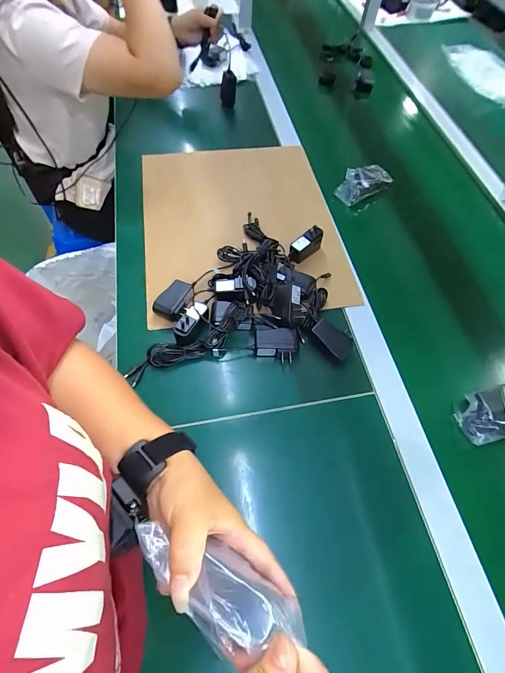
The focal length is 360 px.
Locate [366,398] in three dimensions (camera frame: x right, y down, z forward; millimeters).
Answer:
(178, 97, 558)

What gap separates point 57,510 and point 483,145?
1.488 meters

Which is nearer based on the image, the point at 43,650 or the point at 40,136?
the point at 43,650

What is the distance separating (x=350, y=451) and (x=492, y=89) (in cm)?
102.0

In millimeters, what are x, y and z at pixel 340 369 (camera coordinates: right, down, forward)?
(142, 53, 579)

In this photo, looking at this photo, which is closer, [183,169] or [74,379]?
[74,379]

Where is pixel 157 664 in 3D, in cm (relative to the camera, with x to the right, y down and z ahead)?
(-11.4, 39.5, 43.1)

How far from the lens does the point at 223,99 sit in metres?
0.993

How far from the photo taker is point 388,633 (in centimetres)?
48.9

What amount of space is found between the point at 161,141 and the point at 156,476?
3.449 ft

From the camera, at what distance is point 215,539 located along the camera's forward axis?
0.904ft

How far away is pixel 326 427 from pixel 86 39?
778mm

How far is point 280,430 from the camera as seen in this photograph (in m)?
0.551

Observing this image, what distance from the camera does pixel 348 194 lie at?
2.574 feet

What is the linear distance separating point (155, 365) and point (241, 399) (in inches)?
5.89

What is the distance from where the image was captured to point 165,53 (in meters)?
0.740

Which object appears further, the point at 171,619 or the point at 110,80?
the point at 110,80

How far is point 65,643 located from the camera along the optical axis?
0.183 meters

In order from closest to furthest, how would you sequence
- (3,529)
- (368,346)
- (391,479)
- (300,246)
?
(3,529), (391,479), (368,346), (300,246)

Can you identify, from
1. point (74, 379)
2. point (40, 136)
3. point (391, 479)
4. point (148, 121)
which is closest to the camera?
point (74, 379)

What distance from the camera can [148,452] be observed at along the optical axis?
0.300m

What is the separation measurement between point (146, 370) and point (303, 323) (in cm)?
27.0

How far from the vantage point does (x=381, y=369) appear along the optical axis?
23.01 inches
